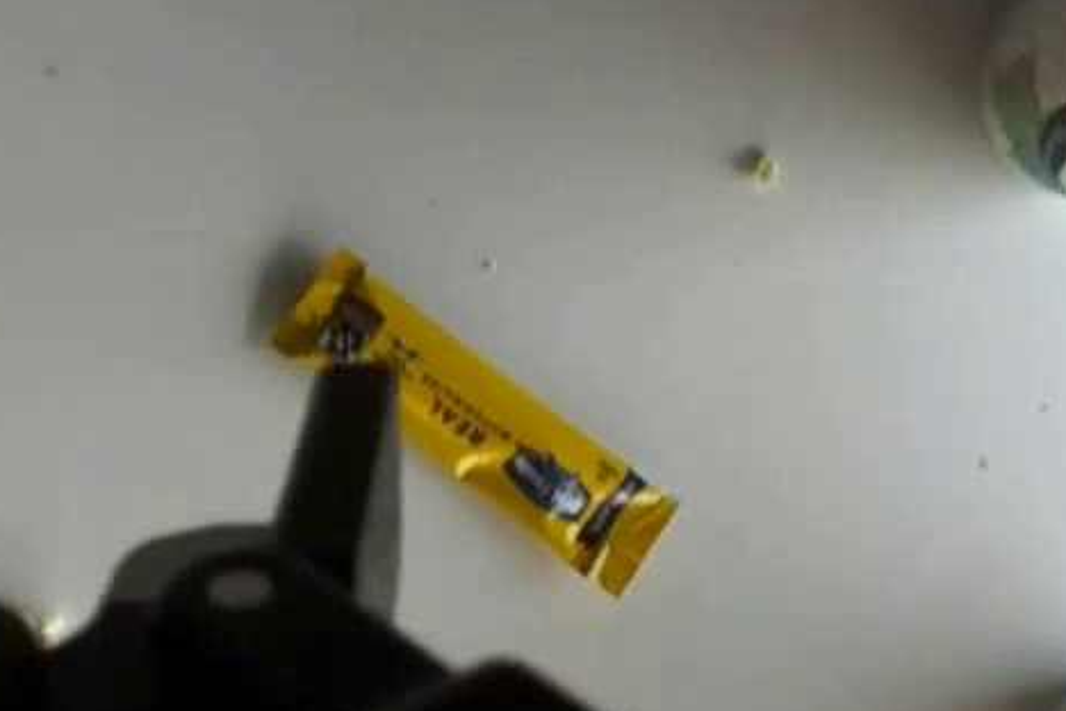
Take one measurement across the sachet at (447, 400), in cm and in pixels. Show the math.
Real size ≈ 10.9 cm
Edge pixels: (299, 289), (650, 553)
Size in pixels = √((650 − 299)² + (553 − 289)²) = 439 px
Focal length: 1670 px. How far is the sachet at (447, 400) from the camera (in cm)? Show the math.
Distance = focal length × real size ÷ size in pixels = 1670 × 10.9 ÷ 439 = 41.5 cm
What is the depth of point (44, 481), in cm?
39.2
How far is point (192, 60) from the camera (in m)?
0.395
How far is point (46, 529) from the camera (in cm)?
39.3
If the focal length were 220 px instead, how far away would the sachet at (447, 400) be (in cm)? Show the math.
Distance = focal length × real size ÷ size in pixels = 220 × 10.9 ÷ 439 = 5.5 cm
